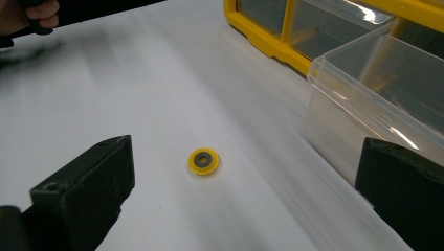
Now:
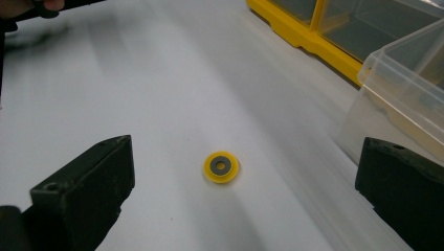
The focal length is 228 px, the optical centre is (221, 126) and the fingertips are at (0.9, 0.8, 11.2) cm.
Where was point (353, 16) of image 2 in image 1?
[318, 29]
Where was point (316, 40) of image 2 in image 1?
[287, 50]
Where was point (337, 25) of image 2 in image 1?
[305, 37]
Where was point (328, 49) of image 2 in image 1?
[297, 58]
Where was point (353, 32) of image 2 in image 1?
[319, 44]
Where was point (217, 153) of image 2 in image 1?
[199, 149]
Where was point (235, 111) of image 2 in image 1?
[215, 113]
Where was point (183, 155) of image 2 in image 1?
[170, 152]
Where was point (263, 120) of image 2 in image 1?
[240, 120]
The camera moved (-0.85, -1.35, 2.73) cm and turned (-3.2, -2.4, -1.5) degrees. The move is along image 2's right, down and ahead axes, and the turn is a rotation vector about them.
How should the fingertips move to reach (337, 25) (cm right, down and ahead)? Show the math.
Match in image 1: (305, 37)
Lens distortion: small, but there's too little parallax to triangulate reliably
Depth ≈ 23.7 cm
Right of the camera ≈ 12.2 cm
Down from the camera ≈ -10.6 cm
From the fingertips = (right, down, depth) − fingertips = (12.2, -10.6, 23.7) − (0.9, 0.8, 11.2) = (11.3, -11.4, 12.5) cm
Would closing now pinch that exact spot? no
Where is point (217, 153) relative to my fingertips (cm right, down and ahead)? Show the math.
Match in image 1: (199, 149)
Lens distortion: small
With the camera's turn undone = (199, 149) rotated by (3.2, 2.4, 1.5) degrees = (208, 136)
Parallax in y = 136 − 153 = -17 px
Pixels from centre = 136 − 126 = 10 px
Depth = (focal length × move down − pixels from centre × move ahead) / parallax = (228 × (-1.35) − 10 × 2.73) / (-17) = (-307.8 − 27.3) / (-17) = -335.1 / (-17) = 19.7 cm
Right of the camera = (x − centre x) × depth / focal length = (217 − 221) × 19.7 / 228 = -0.3 cm
Down from the camera = (y − centre y) × depth / focal length = (153 − 126) × 19.7 / 228 = 2.3 cm
From the fingertips = (right, down, depth) − fingertips = (-0.3, 2.3, 19.7) − (0.9, 0.8, 11.2) = (-1.2, 1.5, 8.5) cm
Would closing now pinch that exact spot? no
